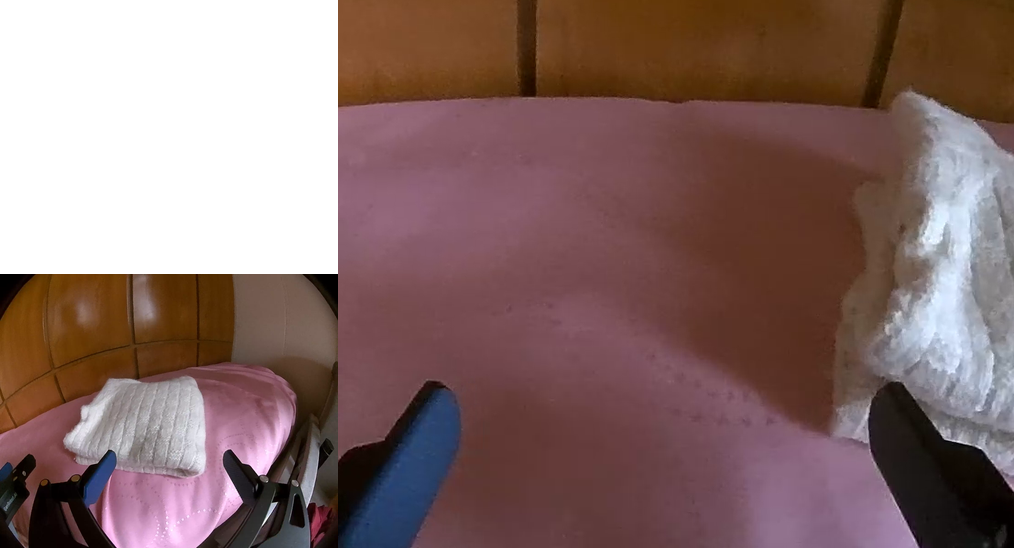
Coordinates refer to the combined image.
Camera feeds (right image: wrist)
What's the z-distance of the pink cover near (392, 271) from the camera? approximately 11.5 inches
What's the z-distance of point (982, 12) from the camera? approximately 23.2 inches
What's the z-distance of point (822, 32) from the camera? approximately 22.7 inches
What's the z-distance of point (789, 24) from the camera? approximately 22.2 inches
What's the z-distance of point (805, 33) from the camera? approximately 22.6 inches
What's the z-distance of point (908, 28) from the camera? approximately 23.3 inches
